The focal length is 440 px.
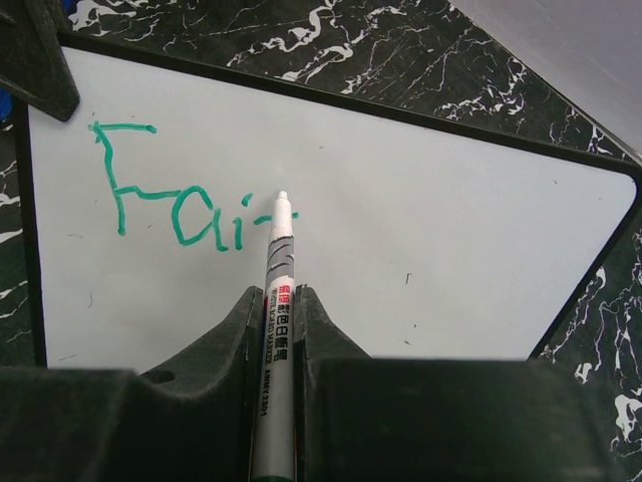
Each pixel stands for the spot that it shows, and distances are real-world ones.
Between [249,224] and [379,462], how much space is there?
0.19 meters

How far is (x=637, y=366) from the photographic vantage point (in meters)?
0.43

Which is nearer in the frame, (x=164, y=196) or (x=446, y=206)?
(x=164, y=196)

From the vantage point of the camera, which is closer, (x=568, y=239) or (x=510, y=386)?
(x=510, y=386)

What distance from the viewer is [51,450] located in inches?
1.12

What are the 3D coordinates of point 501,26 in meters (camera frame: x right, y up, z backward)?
(0.219, 0.262, -0.539)

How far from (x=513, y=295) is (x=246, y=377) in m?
0.20

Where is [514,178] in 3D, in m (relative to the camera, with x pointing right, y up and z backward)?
(0.093, 0.030, -0.214)

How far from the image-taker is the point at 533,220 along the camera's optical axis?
0.23 metres

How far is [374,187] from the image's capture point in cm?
20.6

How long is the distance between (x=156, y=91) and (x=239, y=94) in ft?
0.11

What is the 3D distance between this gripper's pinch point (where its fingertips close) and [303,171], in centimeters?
7.2

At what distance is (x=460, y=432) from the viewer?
1.19 inches

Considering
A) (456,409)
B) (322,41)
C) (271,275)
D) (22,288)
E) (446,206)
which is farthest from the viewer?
(322,41)

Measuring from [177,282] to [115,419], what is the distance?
0.632 ft

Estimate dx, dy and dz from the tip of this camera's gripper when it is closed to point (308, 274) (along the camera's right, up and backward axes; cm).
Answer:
(0.8, 0.2, -7.6)

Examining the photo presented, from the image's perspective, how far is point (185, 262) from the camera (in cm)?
21.6

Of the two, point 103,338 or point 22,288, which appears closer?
point 103,338

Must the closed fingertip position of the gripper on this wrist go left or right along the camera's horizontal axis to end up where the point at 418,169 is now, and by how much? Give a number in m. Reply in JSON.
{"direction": "right", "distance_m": 0.059}

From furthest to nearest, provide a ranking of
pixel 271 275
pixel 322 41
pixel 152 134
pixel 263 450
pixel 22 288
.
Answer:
pixel 322 41, pixel 22 288, pixel 152 134, pixel 271 275, pixel 263 450

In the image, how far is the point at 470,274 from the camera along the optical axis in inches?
9.45

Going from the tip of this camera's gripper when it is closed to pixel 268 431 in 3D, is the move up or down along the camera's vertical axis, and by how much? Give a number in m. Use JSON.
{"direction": "down", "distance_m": 0.024}

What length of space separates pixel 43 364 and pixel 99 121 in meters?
0.15

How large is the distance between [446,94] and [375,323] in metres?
0.33

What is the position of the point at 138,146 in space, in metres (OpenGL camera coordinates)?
(-0.079, 0.041, -0.184)

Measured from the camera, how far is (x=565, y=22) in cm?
51.0

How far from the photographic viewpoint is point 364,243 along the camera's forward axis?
223 millimetres
